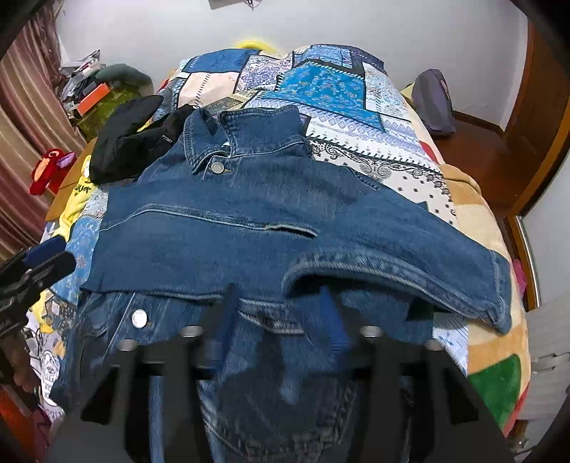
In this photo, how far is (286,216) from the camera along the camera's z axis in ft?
0.738

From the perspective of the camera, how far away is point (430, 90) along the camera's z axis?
877 millimetres

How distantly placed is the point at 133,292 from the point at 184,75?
0.687 meters

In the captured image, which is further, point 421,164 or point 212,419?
point 421,164

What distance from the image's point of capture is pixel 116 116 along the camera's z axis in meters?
0.393

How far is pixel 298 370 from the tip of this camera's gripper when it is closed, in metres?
0.059

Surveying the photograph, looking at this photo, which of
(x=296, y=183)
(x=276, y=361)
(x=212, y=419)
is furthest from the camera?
(x=296, y=183)

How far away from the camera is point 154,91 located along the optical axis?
129.2 cm

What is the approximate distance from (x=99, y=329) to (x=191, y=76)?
2.338ft

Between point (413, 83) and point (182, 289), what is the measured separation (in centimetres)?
170.0

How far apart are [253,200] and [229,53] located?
69.0cm

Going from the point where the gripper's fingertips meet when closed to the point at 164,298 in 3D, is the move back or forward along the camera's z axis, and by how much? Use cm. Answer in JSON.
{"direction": "forward", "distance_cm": 4.1}

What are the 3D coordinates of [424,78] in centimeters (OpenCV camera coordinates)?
(91.8, -99.0, 87.6)

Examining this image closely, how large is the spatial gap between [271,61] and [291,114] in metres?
0.486

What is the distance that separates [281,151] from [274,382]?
245 millimetres

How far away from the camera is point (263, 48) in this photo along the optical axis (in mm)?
1031

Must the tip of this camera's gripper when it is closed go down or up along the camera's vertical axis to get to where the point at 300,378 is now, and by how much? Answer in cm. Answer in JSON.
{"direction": "down", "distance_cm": 6.1}

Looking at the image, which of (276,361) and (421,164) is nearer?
(276,361)

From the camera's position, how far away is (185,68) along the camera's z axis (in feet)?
1.724

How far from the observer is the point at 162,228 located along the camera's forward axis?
21.3 cm

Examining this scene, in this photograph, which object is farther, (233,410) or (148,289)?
(148,289)

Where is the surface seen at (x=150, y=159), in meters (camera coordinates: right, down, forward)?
(-0.248, -0.148, 0.357)

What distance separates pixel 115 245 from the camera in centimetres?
23.1

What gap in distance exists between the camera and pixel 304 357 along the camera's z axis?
0.139 metres

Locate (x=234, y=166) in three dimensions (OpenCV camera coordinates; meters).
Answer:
(-0.056, -0.089, 0.269)

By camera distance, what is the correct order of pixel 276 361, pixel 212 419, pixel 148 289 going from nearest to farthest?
pixel 212 419
pixel 276 361
pixel 148 289

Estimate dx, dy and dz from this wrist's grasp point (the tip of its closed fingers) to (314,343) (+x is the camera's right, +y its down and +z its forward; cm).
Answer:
(2.5, 4.1, 1.5)
